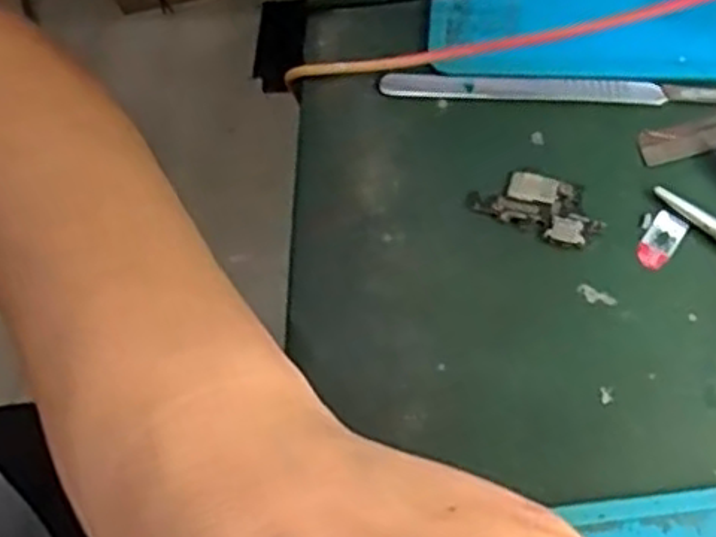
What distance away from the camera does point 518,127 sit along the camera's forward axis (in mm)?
296

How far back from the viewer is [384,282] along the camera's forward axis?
0.917 feet

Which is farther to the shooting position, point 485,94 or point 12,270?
point 485,94

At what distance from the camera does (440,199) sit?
0.29 m

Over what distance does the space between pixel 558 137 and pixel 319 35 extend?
0.311 feet

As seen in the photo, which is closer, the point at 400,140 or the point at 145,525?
the point at 145,525

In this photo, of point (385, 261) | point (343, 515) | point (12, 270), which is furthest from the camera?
point (385, 261)

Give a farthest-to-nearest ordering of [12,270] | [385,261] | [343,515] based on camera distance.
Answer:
[385,261] → [12,270] → [343,515]

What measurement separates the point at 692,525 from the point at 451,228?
11.4cm

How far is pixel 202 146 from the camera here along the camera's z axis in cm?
116.6

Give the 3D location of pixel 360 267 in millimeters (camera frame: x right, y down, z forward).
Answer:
(2, 0, 283)

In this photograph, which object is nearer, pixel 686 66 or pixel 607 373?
pixel 607 373

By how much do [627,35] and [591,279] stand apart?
0.300 feet

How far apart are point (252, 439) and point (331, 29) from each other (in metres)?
0.18

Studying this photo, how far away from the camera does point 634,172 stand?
0.928 ft

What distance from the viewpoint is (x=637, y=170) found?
11.14 inches

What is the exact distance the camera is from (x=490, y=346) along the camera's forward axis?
10.56 inches

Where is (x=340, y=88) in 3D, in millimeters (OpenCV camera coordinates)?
(-5, -62, 312)

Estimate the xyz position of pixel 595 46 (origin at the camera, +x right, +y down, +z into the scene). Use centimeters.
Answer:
(8.3, -7.8, 30.0)

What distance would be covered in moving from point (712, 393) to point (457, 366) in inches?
2.98

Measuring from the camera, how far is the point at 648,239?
27.3 cm

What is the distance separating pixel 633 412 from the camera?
253 mm

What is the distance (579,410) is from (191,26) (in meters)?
1.17
